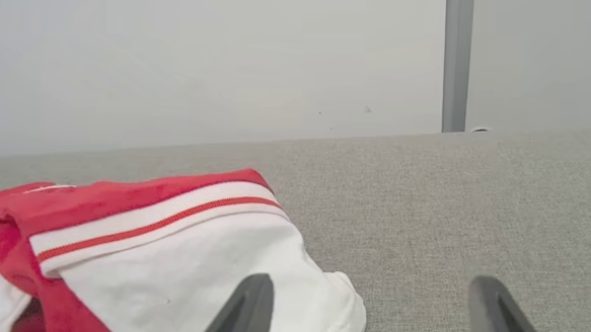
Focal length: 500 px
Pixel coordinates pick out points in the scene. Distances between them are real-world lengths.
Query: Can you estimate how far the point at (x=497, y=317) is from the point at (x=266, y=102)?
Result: Just about 62.2 centimetres.
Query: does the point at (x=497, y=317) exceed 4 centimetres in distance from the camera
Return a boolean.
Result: true
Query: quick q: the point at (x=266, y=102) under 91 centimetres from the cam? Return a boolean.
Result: true
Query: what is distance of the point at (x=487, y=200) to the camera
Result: 35.0 centimetres.
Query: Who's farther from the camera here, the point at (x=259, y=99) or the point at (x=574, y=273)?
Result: The point at (x=259, y=99) is further away.
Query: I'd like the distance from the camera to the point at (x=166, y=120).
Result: Roughly 71.7 centimetres from the viewpoint.
